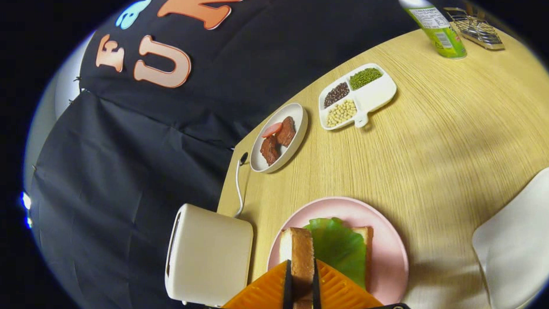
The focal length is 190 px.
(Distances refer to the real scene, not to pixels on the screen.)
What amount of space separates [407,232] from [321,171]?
0.184 metres

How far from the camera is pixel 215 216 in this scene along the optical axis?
33.1 cm

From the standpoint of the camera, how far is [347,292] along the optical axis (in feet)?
0.245

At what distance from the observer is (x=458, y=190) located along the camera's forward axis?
120 millimetres

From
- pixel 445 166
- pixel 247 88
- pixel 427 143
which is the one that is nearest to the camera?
pixel 445 166

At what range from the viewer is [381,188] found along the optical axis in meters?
0.202

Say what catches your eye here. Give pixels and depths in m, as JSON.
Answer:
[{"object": "bread slice", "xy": [302, 259], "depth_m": 0.119}, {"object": "pink plate", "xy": [391, 259], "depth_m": 0.129}, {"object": "bench", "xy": [450, 135], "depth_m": 0.151}]

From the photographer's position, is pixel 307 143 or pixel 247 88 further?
pixel 247 88

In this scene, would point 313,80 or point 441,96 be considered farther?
point 313,80

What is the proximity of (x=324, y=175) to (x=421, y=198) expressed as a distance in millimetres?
163

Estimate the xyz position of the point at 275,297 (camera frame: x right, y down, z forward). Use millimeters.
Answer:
(-3, 88, 77)

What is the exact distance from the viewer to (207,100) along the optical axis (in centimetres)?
84.5

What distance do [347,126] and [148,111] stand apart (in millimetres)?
1067

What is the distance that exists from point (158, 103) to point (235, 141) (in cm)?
51.6

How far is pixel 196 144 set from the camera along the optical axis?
1.030 m

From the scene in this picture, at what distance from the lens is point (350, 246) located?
16.1 centimetres

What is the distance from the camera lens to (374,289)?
12.4cm

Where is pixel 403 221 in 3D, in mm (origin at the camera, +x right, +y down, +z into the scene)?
(134, 76, 156)
